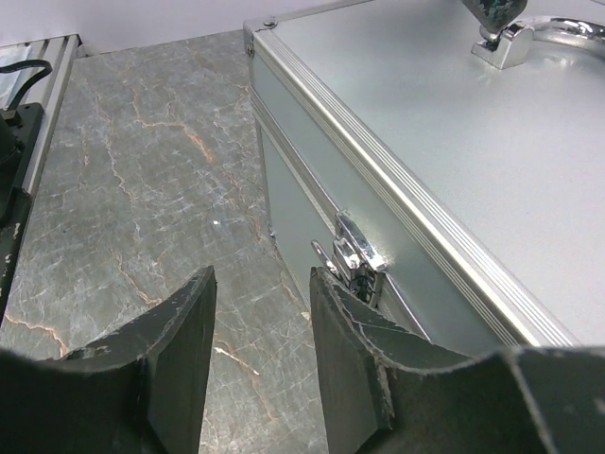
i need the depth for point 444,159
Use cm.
12.5 cm
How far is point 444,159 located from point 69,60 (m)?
0.592 m
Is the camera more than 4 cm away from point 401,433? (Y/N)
Y
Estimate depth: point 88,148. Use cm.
40.1 cm
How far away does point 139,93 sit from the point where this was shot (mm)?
470 mm
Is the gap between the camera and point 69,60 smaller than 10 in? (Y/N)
N
